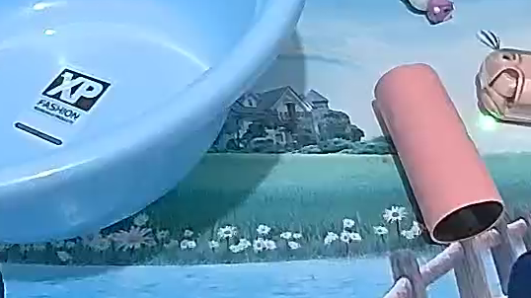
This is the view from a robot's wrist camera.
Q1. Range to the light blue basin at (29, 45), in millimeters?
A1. 356

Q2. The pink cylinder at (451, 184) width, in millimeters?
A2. 34

